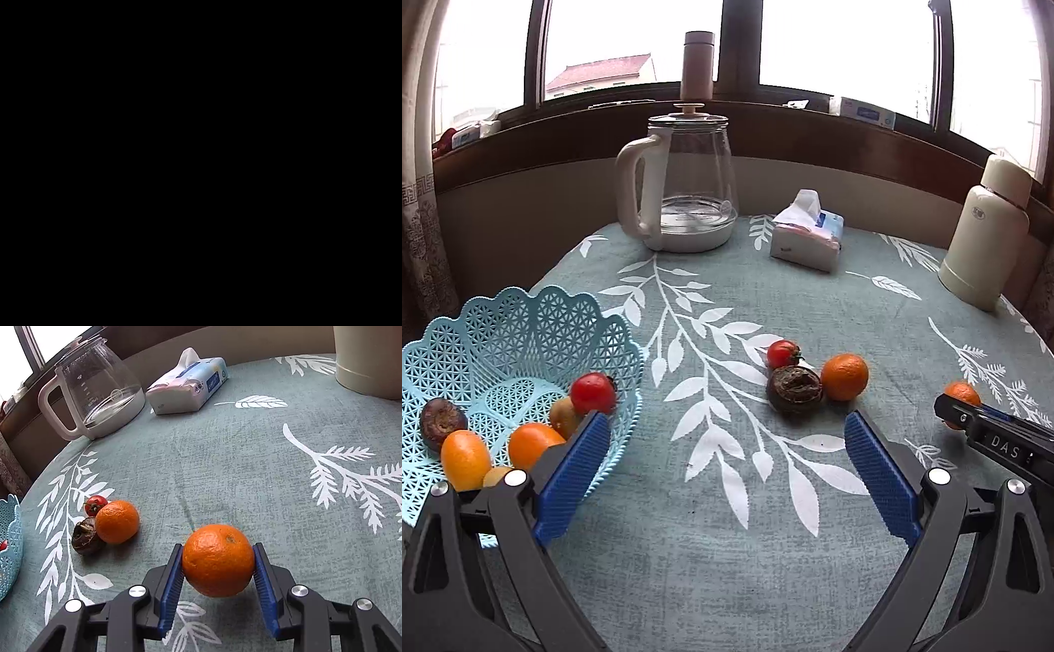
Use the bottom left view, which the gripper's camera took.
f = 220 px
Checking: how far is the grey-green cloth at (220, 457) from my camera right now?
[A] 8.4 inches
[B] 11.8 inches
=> A
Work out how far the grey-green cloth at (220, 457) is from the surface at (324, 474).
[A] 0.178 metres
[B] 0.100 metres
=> B
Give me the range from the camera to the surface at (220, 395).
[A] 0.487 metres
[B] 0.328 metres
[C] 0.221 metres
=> B
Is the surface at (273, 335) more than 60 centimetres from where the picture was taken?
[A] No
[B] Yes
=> A
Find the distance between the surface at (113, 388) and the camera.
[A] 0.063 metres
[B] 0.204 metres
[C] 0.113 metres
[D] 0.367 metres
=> D
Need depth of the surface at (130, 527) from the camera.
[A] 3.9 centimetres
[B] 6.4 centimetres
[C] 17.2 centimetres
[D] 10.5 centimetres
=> C
